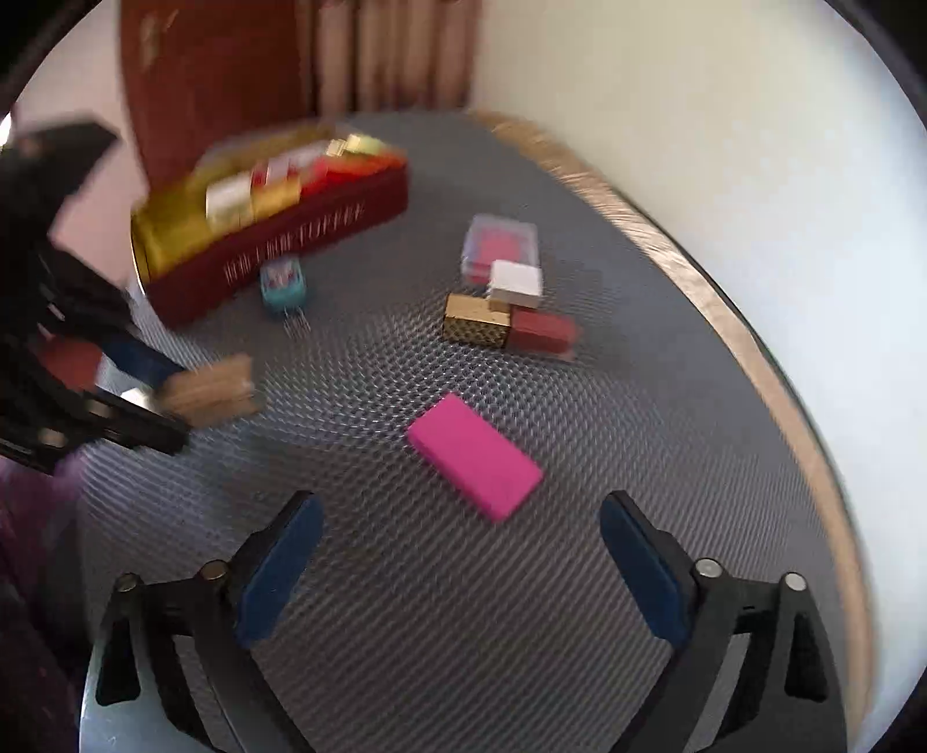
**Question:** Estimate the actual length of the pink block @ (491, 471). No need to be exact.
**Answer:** Approximately 62 millimeters

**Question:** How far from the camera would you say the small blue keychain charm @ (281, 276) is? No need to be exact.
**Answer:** Approximately 209 millimeters

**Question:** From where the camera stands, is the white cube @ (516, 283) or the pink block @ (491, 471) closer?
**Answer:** The pink block

